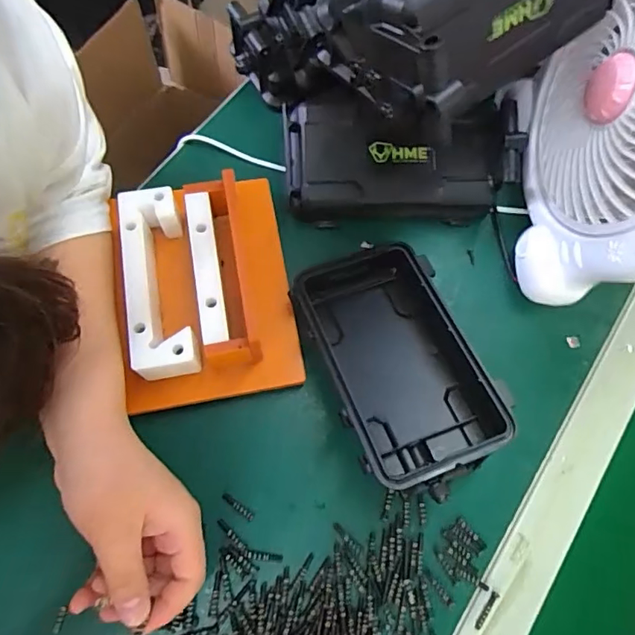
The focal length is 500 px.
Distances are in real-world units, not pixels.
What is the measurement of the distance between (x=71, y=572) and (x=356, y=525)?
19.4 centimetres

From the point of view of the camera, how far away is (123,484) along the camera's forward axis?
0.28 metres

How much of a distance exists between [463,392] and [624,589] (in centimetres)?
30.8

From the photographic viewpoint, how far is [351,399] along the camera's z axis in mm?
332

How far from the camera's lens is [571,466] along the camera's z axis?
1.224 feet

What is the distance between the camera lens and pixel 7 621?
1.031 feet

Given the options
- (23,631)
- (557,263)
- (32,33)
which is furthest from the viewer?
(557,263)

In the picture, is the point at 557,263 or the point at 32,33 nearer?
the point at 32,33

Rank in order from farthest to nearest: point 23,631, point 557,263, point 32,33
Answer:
point 557,263
point 23,631
point 32,33

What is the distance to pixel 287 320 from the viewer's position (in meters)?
0.38

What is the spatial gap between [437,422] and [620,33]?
0.28m

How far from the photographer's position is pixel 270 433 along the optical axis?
1.207 ft

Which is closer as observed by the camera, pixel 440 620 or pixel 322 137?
pixel 440 620

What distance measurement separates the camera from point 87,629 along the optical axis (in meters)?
0.32

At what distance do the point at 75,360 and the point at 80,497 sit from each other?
0.257ft

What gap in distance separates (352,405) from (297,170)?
20.8 cm

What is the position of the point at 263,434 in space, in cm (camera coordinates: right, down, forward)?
(-4.0, 8.6, 36.8)

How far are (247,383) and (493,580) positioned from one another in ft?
0.71

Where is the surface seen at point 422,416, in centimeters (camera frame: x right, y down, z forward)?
(7.5, 7.0, 35.6)

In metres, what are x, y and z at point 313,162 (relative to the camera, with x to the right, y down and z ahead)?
(-0.003, -0.124, 0.398)

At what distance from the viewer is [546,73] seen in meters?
0.41

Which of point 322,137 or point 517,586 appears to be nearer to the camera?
point 517,586

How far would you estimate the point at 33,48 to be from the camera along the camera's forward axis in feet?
0.73
